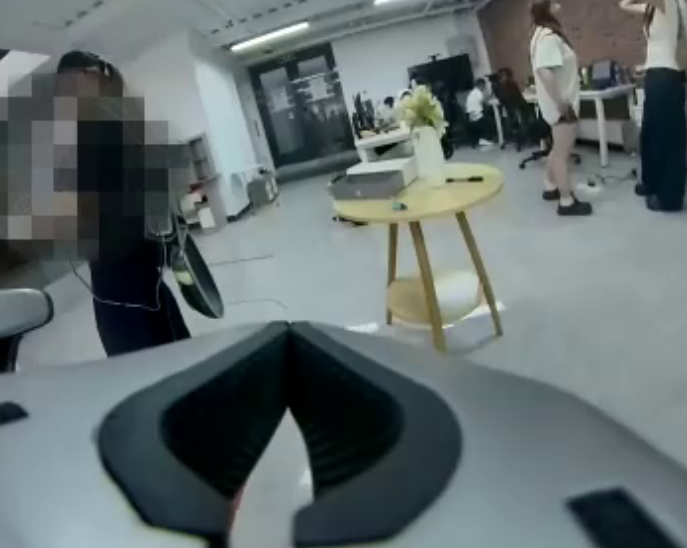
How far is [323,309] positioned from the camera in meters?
1.750

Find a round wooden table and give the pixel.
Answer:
(430, 200)

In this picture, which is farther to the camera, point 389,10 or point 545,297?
point 389,10

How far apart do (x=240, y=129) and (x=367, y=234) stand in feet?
10.379

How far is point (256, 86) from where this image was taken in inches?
161.74

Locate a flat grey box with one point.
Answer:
(367,182)

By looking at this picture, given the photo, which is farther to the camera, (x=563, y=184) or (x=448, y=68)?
(x=448, y=68)

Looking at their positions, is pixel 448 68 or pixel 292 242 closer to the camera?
pixel 292 242

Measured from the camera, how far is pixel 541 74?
57.95 inches

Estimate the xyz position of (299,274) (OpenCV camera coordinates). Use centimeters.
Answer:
(-31.0, 0.6, 218.2)

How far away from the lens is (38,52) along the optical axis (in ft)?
4.770

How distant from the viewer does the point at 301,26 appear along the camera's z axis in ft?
9.841

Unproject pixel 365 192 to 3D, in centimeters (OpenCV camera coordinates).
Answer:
(7.7, -26.5, 97.8)

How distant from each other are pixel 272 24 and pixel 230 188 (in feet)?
8.327

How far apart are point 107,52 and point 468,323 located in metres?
4.756

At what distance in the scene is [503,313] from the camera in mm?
1390

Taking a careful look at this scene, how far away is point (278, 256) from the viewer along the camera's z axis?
253.5 cm

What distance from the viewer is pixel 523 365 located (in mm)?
1120

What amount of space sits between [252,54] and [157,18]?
6.172 ft
